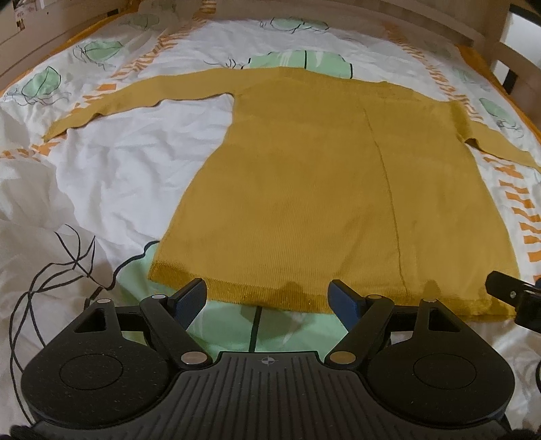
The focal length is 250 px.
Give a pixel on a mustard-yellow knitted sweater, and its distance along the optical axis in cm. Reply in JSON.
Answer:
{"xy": [304, 189], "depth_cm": 23.6}

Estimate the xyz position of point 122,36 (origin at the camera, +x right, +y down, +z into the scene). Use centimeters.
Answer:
(-46.4, -61.0, 53.2)

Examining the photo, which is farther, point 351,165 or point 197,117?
point 197,117

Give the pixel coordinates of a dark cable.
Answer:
(50,277)

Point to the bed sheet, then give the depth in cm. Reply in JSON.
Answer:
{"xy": [135, 162], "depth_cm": 26.0}

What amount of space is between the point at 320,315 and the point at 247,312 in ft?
0.169

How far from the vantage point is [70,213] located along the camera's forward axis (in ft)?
0.689

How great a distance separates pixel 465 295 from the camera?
0.170 meters

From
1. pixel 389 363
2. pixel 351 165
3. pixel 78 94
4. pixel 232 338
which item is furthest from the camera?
pixel 78 94

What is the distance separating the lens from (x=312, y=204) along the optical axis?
0.741 feet

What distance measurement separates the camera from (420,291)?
174mm

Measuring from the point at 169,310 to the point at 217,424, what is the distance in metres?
0.066

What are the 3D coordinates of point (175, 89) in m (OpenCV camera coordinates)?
(-0.153, -0.228, 0.356)

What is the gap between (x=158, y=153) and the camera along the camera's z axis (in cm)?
27.0

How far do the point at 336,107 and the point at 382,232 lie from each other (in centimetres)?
22.2

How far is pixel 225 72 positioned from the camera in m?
0.400

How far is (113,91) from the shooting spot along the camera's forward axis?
382 mm

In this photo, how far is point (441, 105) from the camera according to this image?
0.375 metres

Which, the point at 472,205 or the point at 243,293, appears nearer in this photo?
the point at 243,293

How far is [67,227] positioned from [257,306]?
18.7 cm
